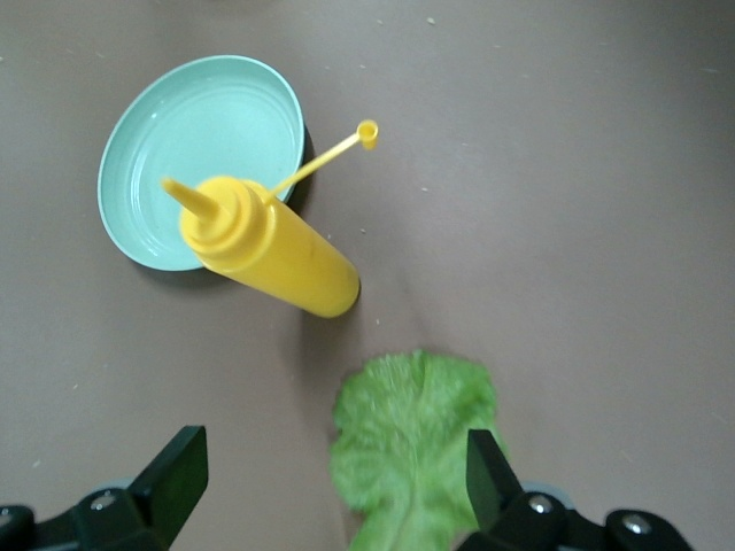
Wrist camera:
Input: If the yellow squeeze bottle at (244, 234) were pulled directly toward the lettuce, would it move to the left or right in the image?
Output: right
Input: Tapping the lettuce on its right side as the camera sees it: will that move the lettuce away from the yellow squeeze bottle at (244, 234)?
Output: no
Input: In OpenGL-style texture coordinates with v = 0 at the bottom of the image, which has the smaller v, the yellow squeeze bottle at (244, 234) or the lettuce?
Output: the lettuce
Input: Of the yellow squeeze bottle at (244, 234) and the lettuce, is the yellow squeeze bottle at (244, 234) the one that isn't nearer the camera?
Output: no
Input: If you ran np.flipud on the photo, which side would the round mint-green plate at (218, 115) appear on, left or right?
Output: left
